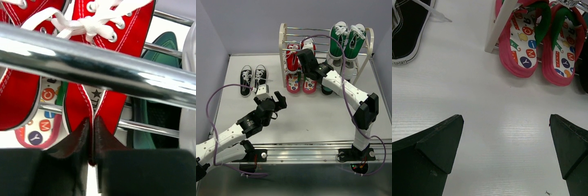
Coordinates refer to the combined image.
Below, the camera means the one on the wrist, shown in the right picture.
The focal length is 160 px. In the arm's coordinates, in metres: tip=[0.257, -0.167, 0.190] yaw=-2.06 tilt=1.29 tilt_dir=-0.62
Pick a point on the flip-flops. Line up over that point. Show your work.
Flip-flops: at (521, 45)
Going straight down, the gripper lands at: (470, 140)
Offset right in the image ≈ 0.074 m
Offset up in the image ≈ 0.190 m
Image right, in the arm's axes = (cos(yaw), sin(yaw)) = (cos(-2.06), sin(-2.06)) = (-0.470, -0.883)
Image up, in the arm's axes = (-sin(yaw), cos(yaw)) = (0.883, -0.470)
Move = offset right × image right + offset up × image up = 0.074 × (-0.470, -0.883) + 0.190 × (0.883, -0.470) = (0.133, -0.155) m
Goal = tip + move = (0.257, -0.167) + (0.133, -0.155) = (0.390, -0.322) m
Distance to move = √(0.133² + (-0.155)²) = 0.204 m
Lined up to begin with (within 0.02 m)? 0.204 ≥ 0.02, so no
